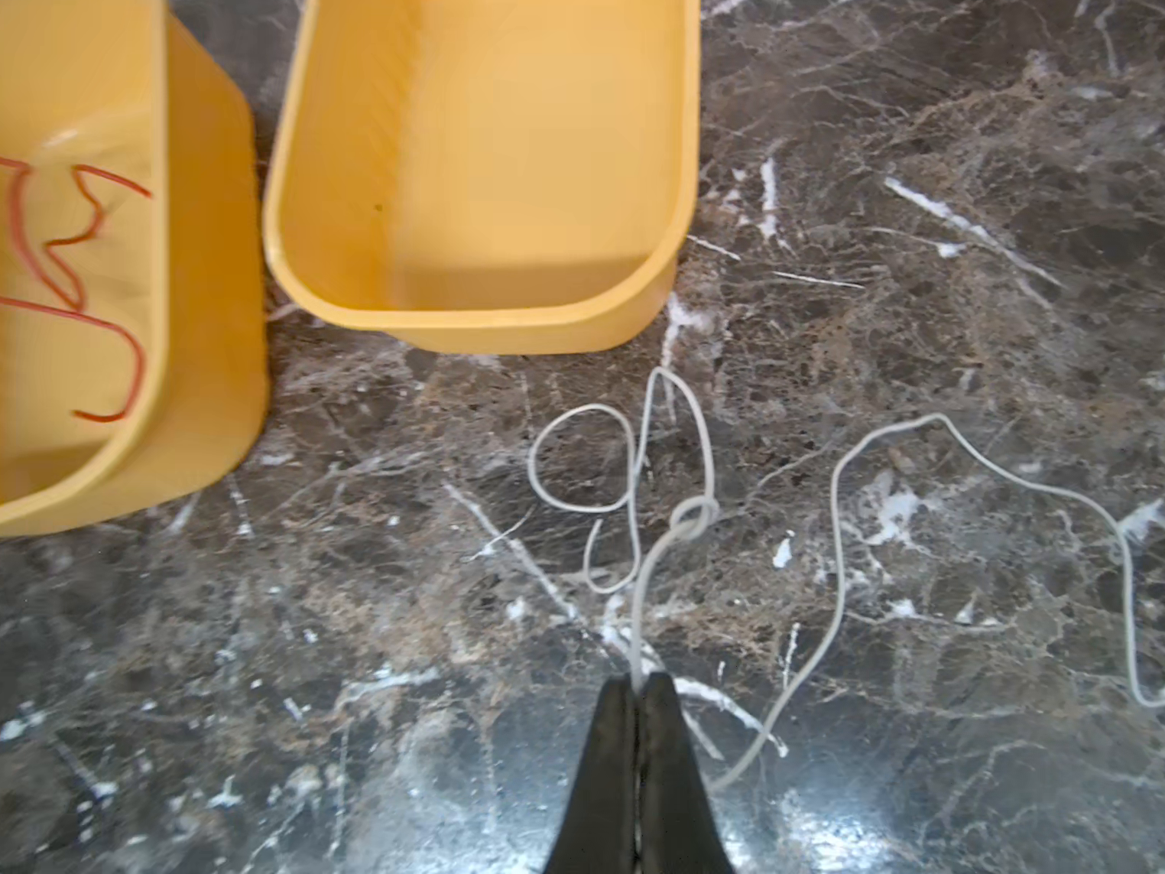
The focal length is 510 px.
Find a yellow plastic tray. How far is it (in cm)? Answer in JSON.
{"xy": [479, 209], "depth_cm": 25.3}
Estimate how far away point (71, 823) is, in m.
0.218
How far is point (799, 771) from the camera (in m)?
0.191
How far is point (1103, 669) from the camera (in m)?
0.187
